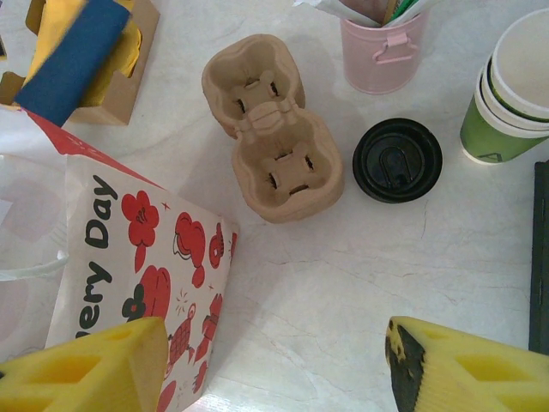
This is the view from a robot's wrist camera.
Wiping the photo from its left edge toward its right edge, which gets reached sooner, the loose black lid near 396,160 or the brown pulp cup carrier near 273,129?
the brown pulp cup carrier
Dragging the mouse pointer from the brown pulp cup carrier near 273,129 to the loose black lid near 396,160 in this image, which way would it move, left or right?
right
